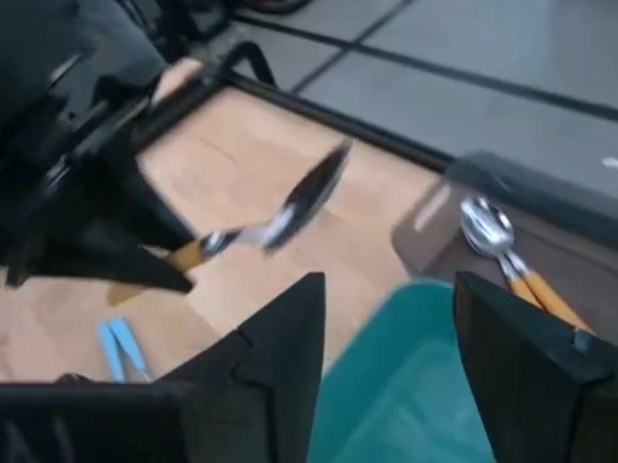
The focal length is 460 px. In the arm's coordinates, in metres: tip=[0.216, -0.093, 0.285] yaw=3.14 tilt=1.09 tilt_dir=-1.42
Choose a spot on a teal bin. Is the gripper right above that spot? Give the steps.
Teal bin: at (396, 411)
Spot straight below the gripper: below the picture
Gap right in the picture ≈ -0.051 m
Gap up in the picture ≈ 0.066 m
Picture right, in the arm's axes = (cos(yaw), sin(yaw)) = (cos(3.14), sin(3.14)) = (-1.000, 0.002)
Picture up, in the arm's axes = (-sin(yaw), cos(yaw)) = (-0.002, -1.000)
Move = gap right × picture right + gap up × picture up = -0.051 × (-1.000, 0.002) + 0.066 × (-0.002, -1.000) = (0.051, -0.066) m
New position = tip + move = (0.216, -0.093) + (0.051, -0.066) = (0.267, -0.159) m
Distance to move = √(0.051² + (-0.066)²) = 0.083 m
Lined up (within 0.02 m)? 0.083 ≥ 0.02, so no
